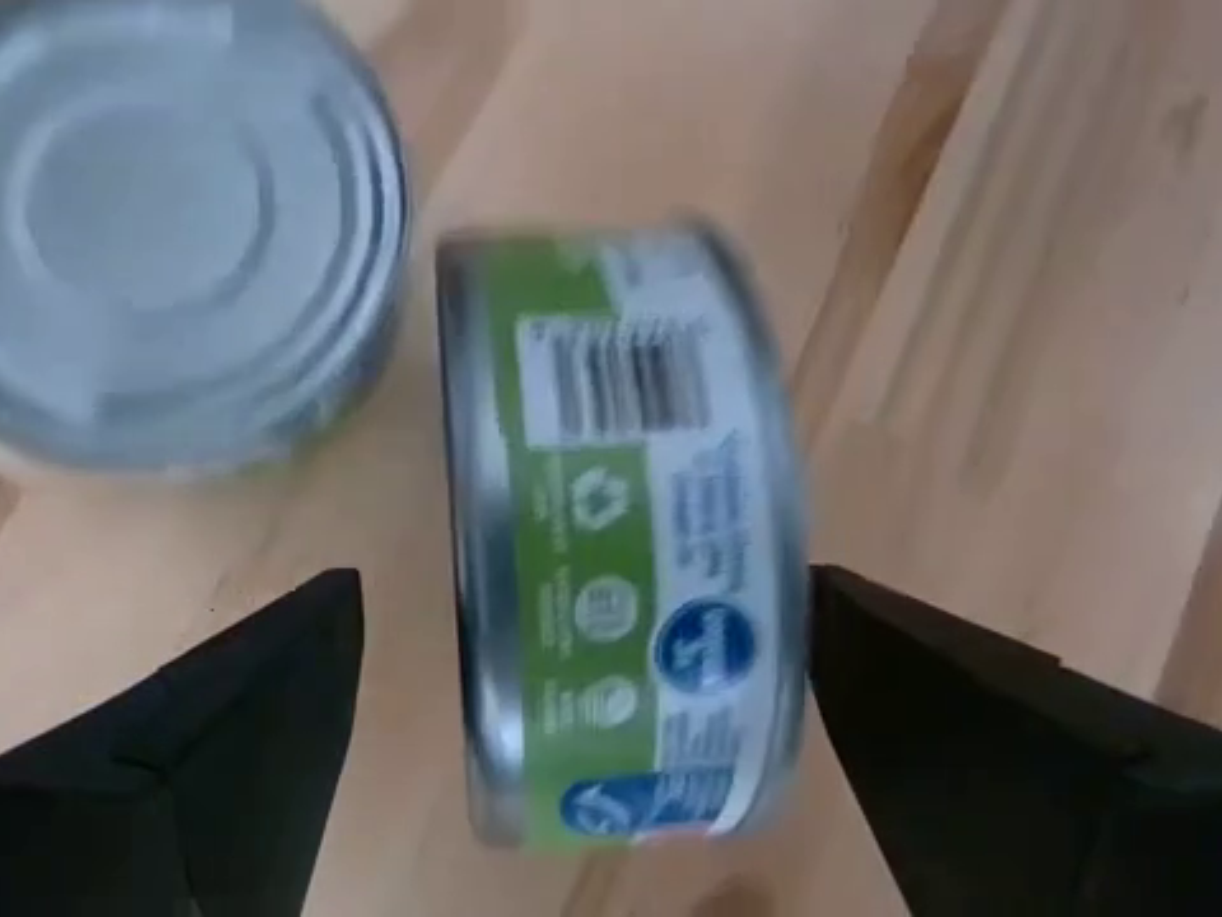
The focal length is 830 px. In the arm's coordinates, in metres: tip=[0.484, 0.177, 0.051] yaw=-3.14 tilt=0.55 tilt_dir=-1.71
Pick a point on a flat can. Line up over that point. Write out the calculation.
Flat can: at (133, 230)
Where the gripper would land: (594, 602)
Gap right in the picture ≈ -0.071 m
Gap up in the picture ≈ 0.059 m
Picture right, in the arm's axes = (cos(yaw), sin(yaw)) = (cos(-3.14), sin(-3.14)) = (-1.000, -0.002)
Picture up, in the arm's axes = (-sin(yaw), cos(yaw)) = (0.002, -1.000)
Move = gap right · picture right + gap up · picture up = -0.071 · (-1.000, -0.002) + 0.059 · (0.002, -1.000) = (0.071, -0.059) m
Goal = tip + move = (0.484, 0.177) + (0.071, -0.059) = (0.555, 0.118) m
Distance to move = √(0.071² + (-0.059)²) = 0.092 m
Lined up before moving (within 0.02 m)? 0.092 ≥ 0.02, so no
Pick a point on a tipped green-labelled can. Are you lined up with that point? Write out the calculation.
Tipped green-labelled can: at (619, 536)
Where the gripper would land: (594, 602)
Gap right in the picture ≈ -0.004 m
Gap up in the picture ≈ 0.006 m
Picture right, in the arm's axes = (cos(yaw), sin(yaw)) = (cos(-3.14), sin(-3.14)) = (-1.000, -0.002)
Picture up, in the arm's axes = (-sin(yaw), cos(yaw)) = (0.002, -1.000)
Move = gap right · picture right + gap up · picture up = -0.004 · (-1.000, -0.002) + 0.006 · (0.002, -1.000) = (0.004, -0.006) m
Goal = tip + move = (0.484, 0.177) + (0.004, -0.006) = (0.488, 0.171) m
Distance to move = √(0.004² + (-0.006)²) = 0.007 m
Lined up (within 0.02 m)? 0.007 < 0.02, so yes
